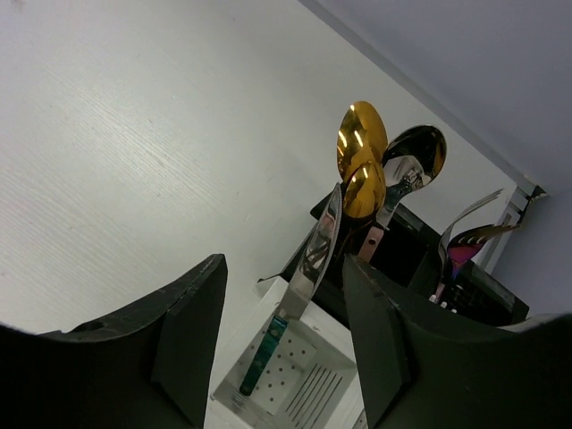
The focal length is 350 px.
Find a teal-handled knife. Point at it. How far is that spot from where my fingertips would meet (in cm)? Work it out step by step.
Where the fingertips would meet: pixel (283, 262), depth ≈ 14.9 cm
Teal-handled knife: pixel (313, 265), depth ≈ 22.4 cm
Forward = object depth - fingertip depth = 22.4 - 14.9 = 7.5 cm
Right of the fingertips ≈ 1.9 cm
Down from the fingertips ≈ 1.3 cm
Distance = √(forward² + right² + down²) = √(7.5² + 1.9² + 1.3²) = 7.8 cm
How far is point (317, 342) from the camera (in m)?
0.278
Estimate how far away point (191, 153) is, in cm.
39.6
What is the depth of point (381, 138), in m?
0.261
